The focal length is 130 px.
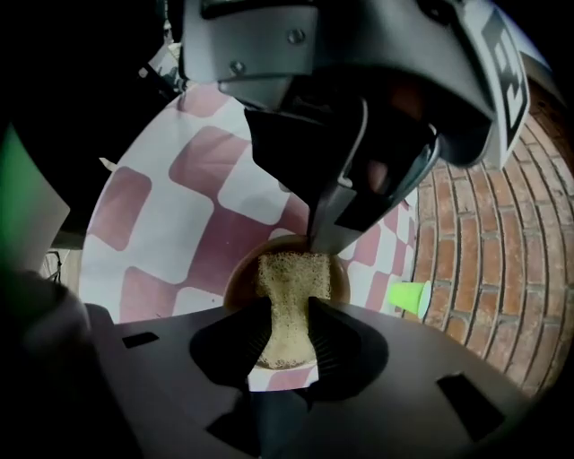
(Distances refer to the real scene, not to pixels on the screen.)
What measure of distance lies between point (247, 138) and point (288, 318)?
0.212 meters

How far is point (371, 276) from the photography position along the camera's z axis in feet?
0.739

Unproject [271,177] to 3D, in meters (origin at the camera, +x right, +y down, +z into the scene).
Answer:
(-0.021, -0.067, 0.165)

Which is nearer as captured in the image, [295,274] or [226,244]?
[295,274]

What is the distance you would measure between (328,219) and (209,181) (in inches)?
5.36

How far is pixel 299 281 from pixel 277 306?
0.095 feet

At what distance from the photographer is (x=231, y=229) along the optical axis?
142 millimetres

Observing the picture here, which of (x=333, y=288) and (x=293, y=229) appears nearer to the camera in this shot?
(x=333, y=288)

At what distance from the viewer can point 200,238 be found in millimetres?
128

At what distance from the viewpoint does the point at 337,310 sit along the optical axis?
7.1cm

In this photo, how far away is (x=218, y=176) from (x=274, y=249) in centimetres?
10.6

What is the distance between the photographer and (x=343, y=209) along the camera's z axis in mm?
64

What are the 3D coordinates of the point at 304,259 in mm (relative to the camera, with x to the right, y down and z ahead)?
(15, 26, 121)

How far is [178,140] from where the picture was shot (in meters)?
0.121

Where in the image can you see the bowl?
(239, 273)

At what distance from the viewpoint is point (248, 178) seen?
0.503ft

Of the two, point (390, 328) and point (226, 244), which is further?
point (226, 244)

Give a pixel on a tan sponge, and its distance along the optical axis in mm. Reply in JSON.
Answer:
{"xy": [292, 287], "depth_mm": 113}

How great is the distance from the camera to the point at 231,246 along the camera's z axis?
140 mm
